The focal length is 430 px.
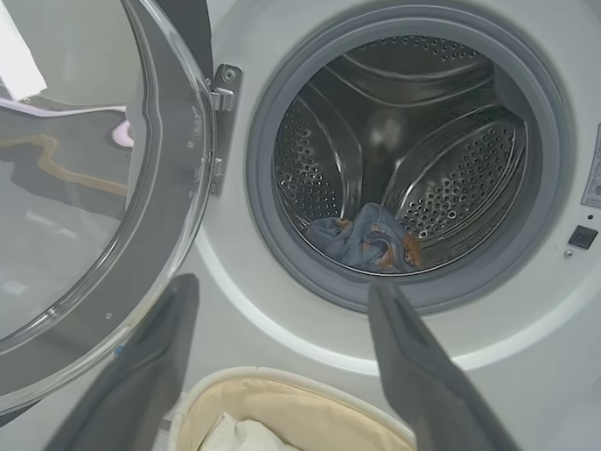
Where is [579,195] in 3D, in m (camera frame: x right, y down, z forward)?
(0.278, -0.029, 0.431)

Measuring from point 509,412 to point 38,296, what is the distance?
20.65 inches

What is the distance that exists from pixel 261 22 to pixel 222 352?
0.397 metres

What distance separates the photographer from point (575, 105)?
40.2cm

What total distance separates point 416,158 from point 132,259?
56.8 cm

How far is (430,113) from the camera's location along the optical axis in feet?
2.453

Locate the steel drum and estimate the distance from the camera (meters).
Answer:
(411,138), 0.771 meters

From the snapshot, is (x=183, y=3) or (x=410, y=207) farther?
(x=410, y=207)

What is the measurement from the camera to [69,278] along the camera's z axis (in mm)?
342

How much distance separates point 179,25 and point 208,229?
0.796ft

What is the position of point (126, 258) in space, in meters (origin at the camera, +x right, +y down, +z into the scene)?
(-0.149, 0.029, 0.362)

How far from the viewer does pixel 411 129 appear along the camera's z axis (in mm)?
765

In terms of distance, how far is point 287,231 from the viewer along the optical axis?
0.524 meters

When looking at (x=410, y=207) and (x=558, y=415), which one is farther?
(x=410, y=207)

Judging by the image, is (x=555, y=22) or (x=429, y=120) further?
(x=429, y=120)

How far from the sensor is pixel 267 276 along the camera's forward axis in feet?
1.746

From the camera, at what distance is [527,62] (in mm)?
392

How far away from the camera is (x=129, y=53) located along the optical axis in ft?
0.969
